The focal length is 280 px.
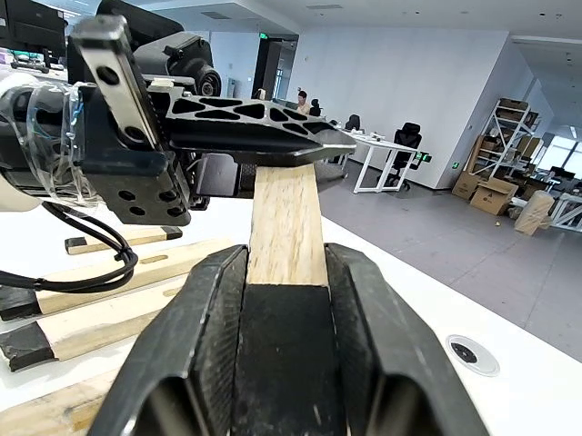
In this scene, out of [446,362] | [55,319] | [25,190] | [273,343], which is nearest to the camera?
[446,362]

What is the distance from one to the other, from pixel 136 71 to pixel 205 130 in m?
0.03

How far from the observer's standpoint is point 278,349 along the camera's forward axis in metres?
0.07

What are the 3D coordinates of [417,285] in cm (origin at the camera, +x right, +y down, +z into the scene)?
(20.2, 7.8, 43.1)

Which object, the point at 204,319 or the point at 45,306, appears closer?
the point at 204,319

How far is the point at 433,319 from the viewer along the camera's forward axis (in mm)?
362

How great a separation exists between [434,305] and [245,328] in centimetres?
38.8

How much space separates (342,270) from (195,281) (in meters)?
0.04

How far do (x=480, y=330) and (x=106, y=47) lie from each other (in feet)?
1.49

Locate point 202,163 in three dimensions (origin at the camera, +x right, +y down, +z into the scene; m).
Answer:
(-0.042, -0.036, 0.137)

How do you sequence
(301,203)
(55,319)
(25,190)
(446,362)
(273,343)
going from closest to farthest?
(446,362) < (273,343) < (301,203) < (25,190) < (55,319)

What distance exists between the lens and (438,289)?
43.6cm

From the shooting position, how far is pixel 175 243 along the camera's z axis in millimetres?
390

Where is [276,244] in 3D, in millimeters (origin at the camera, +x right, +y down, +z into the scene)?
(-4, 3, 102)

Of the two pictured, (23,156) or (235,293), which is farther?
(23,156)

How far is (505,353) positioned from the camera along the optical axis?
0.33 meters

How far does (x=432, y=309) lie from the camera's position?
383 millimetres

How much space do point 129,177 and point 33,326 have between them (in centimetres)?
20.3

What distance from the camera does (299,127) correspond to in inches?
4.61

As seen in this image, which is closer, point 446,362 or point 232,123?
point 446,362

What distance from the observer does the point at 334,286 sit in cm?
8.4

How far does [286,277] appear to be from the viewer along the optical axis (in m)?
0.09

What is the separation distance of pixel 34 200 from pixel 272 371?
17.0 centimetres
